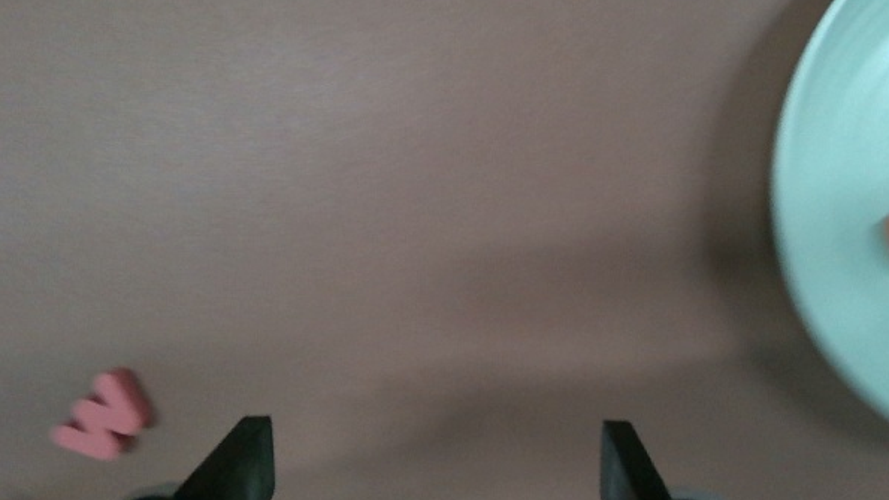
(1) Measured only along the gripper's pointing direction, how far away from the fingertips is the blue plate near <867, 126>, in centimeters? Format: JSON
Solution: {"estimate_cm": 5.1}
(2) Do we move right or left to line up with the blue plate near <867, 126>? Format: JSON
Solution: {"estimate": "right"}
